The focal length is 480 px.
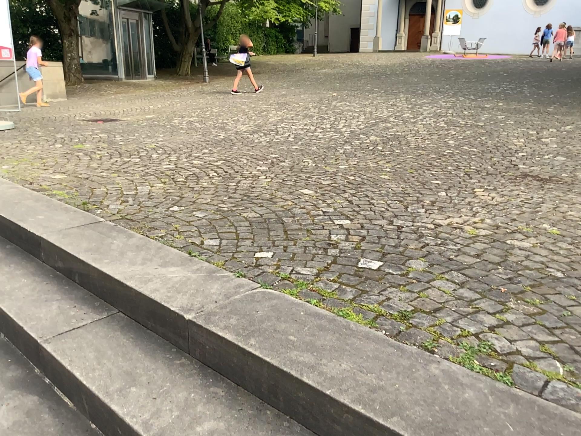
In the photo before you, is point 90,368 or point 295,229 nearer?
point 90,368

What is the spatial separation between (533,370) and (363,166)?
3.07 meters

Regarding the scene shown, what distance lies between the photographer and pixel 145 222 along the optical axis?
2.71 meters

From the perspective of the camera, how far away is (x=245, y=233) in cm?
256

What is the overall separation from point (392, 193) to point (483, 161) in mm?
1689

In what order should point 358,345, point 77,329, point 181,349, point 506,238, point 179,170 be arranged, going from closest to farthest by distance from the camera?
point 358,345 < point 181,349 < point 77,329 < point 506,238 < point 179,170

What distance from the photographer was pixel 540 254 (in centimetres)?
233

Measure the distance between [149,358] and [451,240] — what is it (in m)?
1.61

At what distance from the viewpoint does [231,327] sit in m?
1.58

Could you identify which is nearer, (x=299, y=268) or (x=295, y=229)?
(x=299, y=268)

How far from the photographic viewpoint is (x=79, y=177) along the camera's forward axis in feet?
12.5

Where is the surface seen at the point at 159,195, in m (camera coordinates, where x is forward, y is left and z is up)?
(3.31, 0.87, 0.16)

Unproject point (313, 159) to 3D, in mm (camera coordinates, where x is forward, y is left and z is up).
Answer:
(4488, -256, 551)

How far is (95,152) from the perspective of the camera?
471 centimetres

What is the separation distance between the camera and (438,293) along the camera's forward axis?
6.14 feet

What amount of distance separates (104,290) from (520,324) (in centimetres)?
163

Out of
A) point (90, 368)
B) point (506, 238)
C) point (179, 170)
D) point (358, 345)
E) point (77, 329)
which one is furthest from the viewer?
point (179, 170)

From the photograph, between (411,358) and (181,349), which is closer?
(411,358)

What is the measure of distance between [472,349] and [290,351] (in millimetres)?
552

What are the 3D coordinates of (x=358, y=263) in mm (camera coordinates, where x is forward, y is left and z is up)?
(2182, -330, -204)

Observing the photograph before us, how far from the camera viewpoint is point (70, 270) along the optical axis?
232 cm

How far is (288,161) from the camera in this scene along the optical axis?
173 inches

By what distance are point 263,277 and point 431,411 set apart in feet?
3.18
